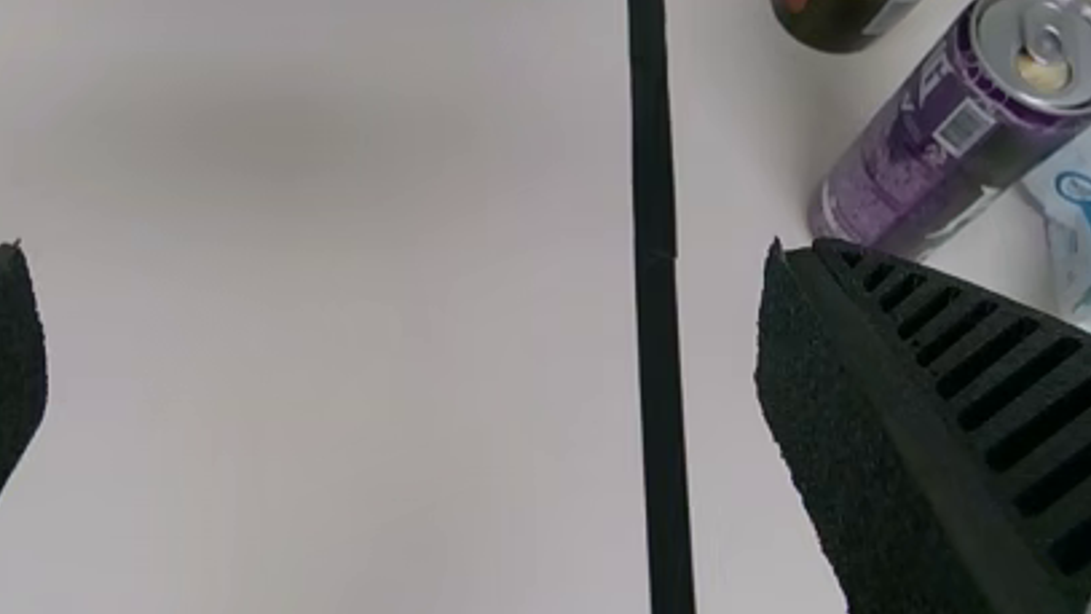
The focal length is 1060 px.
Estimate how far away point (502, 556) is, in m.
0.416
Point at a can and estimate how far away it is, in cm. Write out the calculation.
Location: (1030, 60)
Endpoints: (910, 79), (1020, 177)
Apparent size = sqrt((1020 - 910)**2 + (177 - 79)**2) = 147 px
Real size ~ 5.2 cm
Depth = focal length * real size / apparent size = 1060 * 5.2 / 147 = 37.5 cm
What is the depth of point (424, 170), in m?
0.486
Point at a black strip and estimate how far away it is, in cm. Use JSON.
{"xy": [650, 87], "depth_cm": 51.5}
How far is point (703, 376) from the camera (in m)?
0.453
